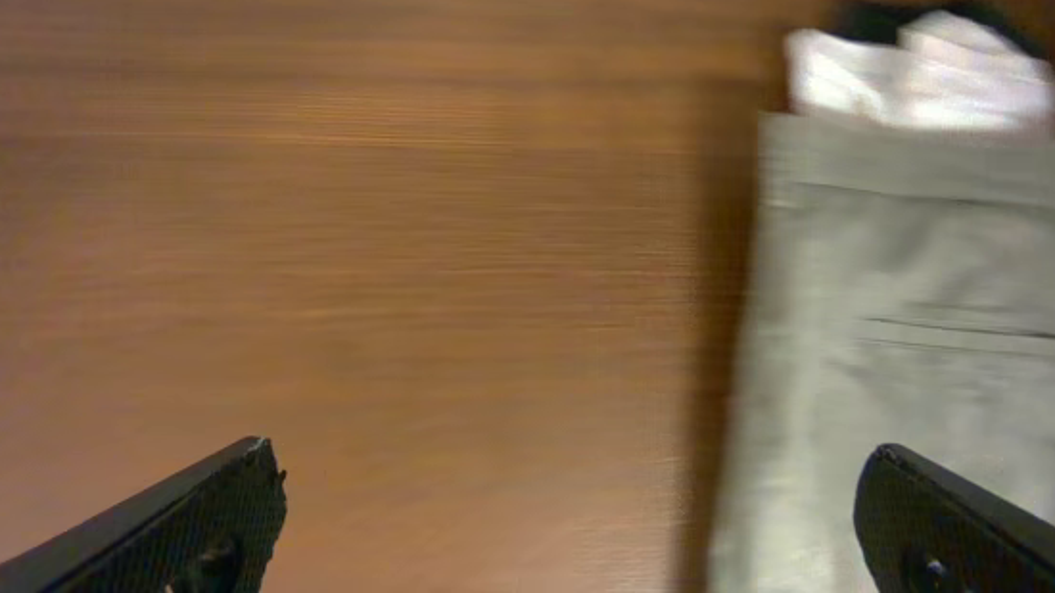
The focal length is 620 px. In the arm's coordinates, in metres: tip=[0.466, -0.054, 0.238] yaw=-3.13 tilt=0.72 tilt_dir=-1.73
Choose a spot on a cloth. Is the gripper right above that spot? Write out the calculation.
Cloth: pixel (967, 323)
Where the gripper would land: (497, 439)
Offset right in the image ≈ 0.244 m
Offset up in the image ≈ 0.060 m
Image right, in the arm's axes = (cos(yaw), sin(yaw)) = (cos(-3.13), sin(-3.13)) = (-1.000, -0.012)
Image up, in the arm's axes = (-sin(yaw), cos(yaw)) = (0.012, -1.000)
Move = offset right · image right + offset up · image up = 0.244 · (-1.000, -0.012) + 0.060 · (0.012, -1.000) = (-0.243, -0.063) m
Target = tip + move = (0.466, -0.054) + (-0.243, -0.063) = (0.223, -0.117) m
Distance to move = √((-0.243)² + (-0.063)²) = 0.251 m
Lined up (within 0.02 m)? 0.251 ≥ 0.02, so no
